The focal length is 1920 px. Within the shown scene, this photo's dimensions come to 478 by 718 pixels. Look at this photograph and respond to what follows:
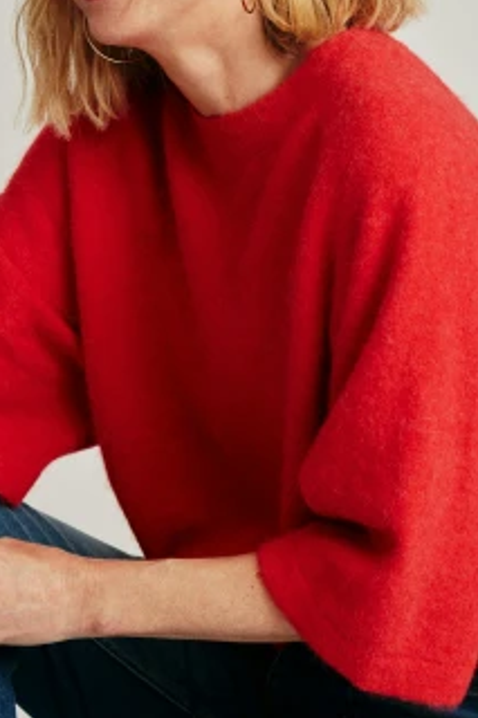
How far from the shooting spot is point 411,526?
4.43 feet

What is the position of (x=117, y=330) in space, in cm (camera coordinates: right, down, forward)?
(-11, -3, 173)

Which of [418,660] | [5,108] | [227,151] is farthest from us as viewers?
[5,108]

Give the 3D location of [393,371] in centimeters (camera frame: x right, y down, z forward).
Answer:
(11, 1, 136)

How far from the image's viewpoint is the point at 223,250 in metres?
1.65

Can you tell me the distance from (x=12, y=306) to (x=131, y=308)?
11 centimetres

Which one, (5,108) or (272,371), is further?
(5,108)

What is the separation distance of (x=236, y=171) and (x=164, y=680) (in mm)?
444

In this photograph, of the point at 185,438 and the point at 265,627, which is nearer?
the point at 265,627

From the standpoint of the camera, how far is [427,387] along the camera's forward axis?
4.43 feet

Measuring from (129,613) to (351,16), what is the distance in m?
0.54

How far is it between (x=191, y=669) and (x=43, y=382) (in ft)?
0.96

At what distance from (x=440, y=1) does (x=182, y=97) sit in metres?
1.49

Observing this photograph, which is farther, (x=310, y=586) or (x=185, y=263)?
(x=185, y=263)

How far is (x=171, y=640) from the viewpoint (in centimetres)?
170

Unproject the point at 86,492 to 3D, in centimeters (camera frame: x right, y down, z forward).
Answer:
(-25, 22, 312)

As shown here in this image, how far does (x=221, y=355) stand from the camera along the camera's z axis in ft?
5.39

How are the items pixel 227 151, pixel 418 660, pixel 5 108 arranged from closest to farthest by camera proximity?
pixel 418 660 → pixel 227 151 → pixel 5 108

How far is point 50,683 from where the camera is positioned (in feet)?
5.64

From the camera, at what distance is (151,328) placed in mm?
1731

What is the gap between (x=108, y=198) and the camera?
1741 mm

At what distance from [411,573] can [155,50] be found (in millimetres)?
522

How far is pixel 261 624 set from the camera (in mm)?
1413
